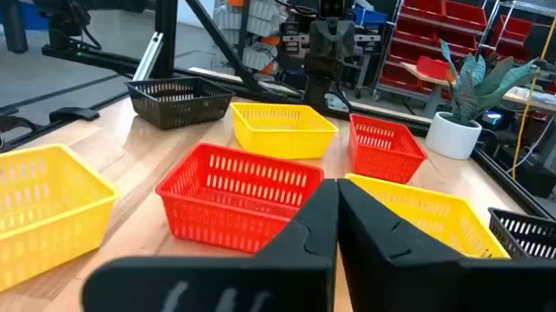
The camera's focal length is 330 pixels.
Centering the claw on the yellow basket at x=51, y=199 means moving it 255 millimetres left and 109 millimetres down.
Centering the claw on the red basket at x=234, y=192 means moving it 95 millimetres left and 141 millimetres down.
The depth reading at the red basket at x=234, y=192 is 383 millimetres.
